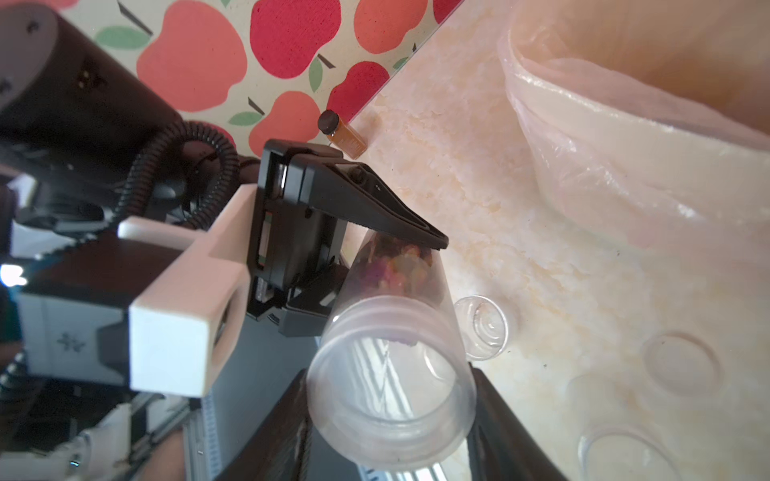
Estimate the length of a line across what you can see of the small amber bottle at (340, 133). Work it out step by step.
True size ≈ 11.1 cm
Endpoints: (320, 115), (362, 153)
Apparent size = √((362 − 320)² + (153 − 115)²) = 57 px
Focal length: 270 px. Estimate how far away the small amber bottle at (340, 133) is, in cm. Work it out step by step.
Distance from the camera = focal length × true size / apparent size = 270 × 11.1 / 57 = 52.6 cm
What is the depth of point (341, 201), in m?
0.14
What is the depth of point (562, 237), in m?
0.37
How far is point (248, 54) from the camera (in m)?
0.50
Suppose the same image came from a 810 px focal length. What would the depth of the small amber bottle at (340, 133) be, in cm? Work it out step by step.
Distance from the camera = focal length × true size / apparent size = 810 × 11.1 / 57 = 157.7 cm
